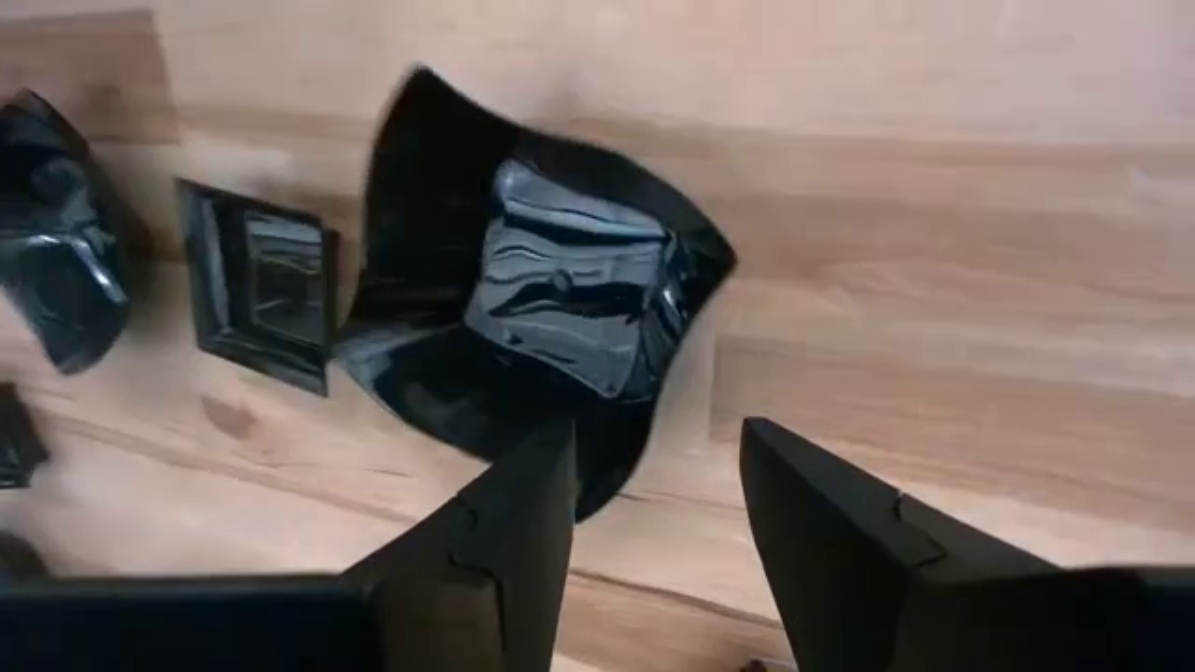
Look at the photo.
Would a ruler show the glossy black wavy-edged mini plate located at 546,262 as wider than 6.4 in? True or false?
False
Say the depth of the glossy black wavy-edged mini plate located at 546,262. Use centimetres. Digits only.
15.5
